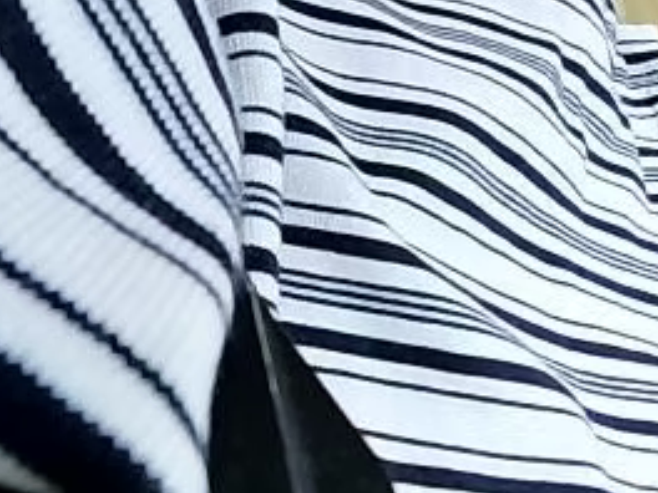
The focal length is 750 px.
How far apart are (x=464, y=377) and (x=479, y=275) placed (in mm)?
34

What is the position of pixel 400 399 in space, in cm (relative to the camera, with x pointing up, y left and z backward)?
(-2.5, -1.1, -13.0)

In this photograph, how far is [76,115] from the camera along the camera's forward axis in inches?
2.41

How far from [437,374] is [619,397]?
7.2cm

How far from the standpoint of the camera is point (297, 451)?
0.063 m

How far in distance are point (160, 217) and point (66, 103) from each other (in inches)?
0.50

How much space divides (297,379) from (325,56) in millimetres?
115

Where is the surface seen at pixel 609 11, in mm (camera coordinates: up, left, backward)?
(75, -86, -265)

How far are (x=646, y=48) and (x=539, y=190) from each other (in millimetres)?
123

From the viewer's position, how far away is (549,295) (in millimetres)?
188

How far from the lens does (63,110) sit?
0.198 ft

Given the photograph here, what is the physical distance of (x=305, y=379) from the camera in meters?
0.068

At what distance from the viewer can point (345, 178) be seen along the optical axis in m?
0.138

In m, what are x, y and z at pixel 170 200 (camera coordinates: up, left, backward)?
(0.004, 0.014, -0.065)

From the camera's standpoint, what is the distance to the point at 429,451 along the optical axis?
0.435 feet

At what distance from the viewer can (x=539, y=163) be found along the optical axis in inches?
7.99

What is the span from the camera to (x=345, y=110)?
0.165 metres
